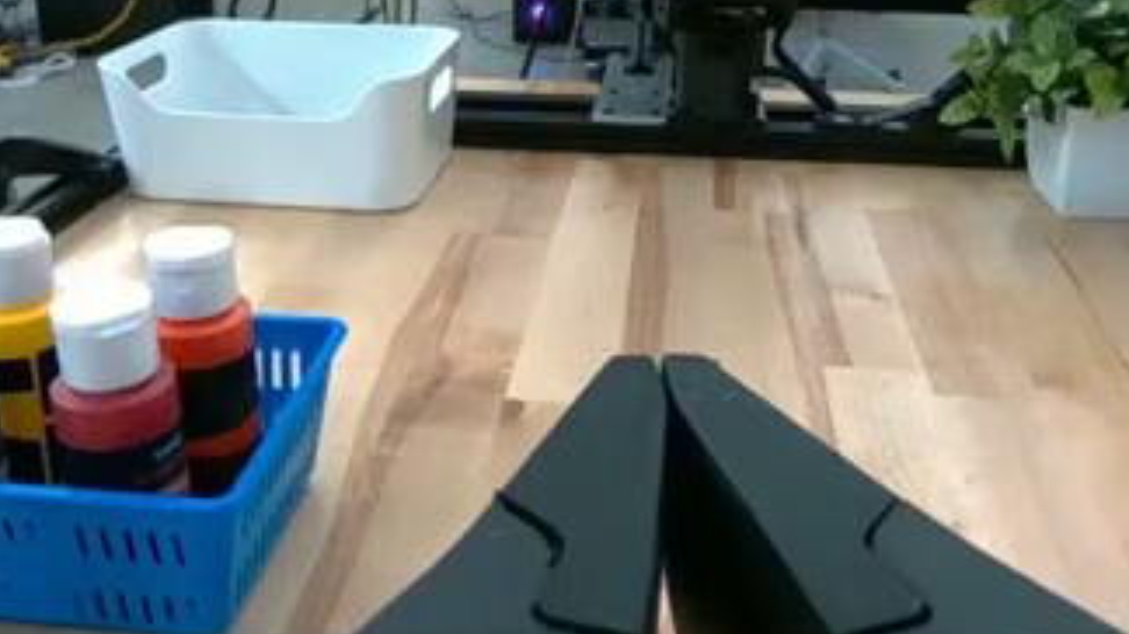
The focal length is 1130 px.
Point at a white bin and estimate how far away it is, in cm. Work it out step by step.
Position in the image: (343, 151)
Edge pixels: (111, 105), (452, 122)
Size in the image = sqrt((452 - 111)^2 + (122 - 105)^2) = 341 px
Actual size: about 19.7 cm
Depth = focal length * actual size / size in the image = 1130 * 19.7 / 341 = 65.3 cm
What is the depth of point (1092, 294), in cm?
55.6
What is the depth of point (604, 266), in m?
0.586
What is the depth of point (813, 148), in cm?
74.4
